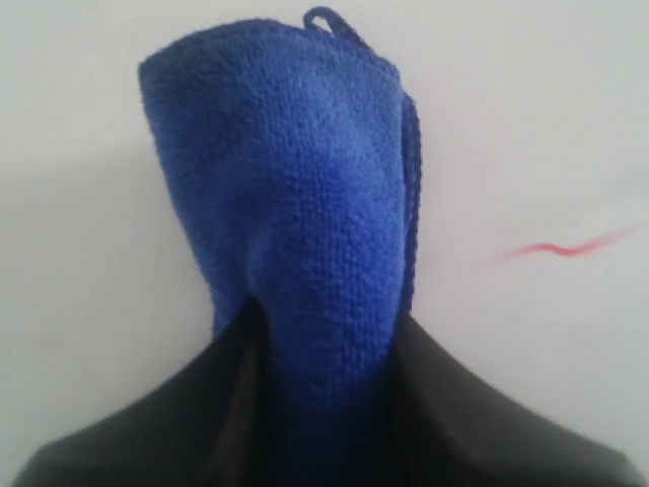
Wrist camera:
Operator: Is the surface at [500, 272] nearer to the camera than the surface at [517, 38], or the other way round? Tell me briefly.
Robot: Pretty sure it's the surface at [500, 272].
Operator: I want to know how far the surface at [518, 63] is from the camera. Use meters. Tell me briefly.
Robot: It's about 0.181 m away.
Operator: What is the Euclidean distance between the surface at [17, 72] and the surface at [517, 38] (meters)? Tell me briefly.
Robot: About 0.177 m, straight-line.
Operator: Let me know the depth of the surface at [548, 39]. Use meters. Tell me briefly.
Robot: Depth: 0.184 m.
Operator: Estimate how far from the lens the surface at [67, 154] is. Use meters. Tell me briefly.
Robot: 0.166 m, roughly.
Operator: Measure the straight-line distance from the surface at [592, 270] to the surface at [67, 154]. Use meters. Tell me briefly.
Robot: Looks like 0.175 m.
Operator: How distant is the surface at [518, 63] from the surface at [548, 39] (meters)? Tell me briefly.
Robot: They're about 0.015 m apart.
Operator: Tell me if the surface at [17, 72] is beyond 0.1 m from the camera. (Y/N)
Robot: Y
